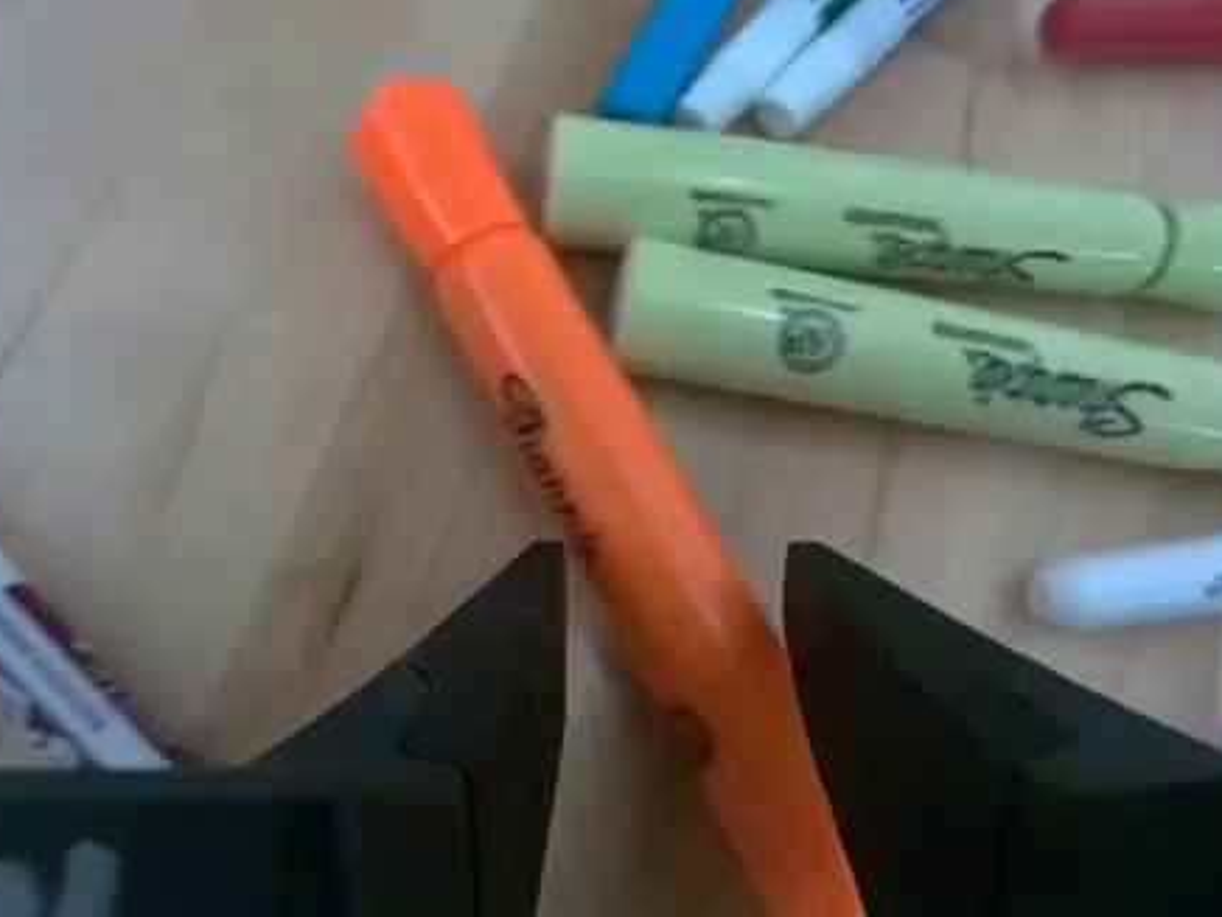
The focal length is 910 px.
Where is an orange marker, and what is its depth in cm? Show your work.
Position in the image: (688, 618)
Edges: (566, 531), (677, 470)
Apparent span = √((677 − 566)² + (531 − 470)²) = 127 px
Real span ≈ 1.5 cm
Depth = focal length × real span ÷ apparent span = 910 × 1.5 ÷ 127 = 10.7 cm
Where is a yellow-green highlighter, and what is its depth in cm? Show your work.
Position in the image: (732, 323)
Edges: (1007, 436), (1030, 321)
Apparent span = √((1030 − 1007)² + (436 − 321)²) = 117 px
Real span ≈ 1.6 cm
Depth = focal length × real span ÷ apparent span = 910 × 1.6 ÷ 117 = 12.4 cm
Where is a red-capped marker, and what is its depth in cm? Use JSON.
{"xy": [1167, 23], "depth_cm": 15.7}
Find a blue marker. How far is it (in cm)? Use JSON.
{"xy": [671, 49], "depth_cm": 14.0}
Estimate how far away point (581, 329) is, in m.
0.12
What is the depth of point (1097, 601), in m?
0.12
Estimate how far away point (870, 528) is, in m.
0.13
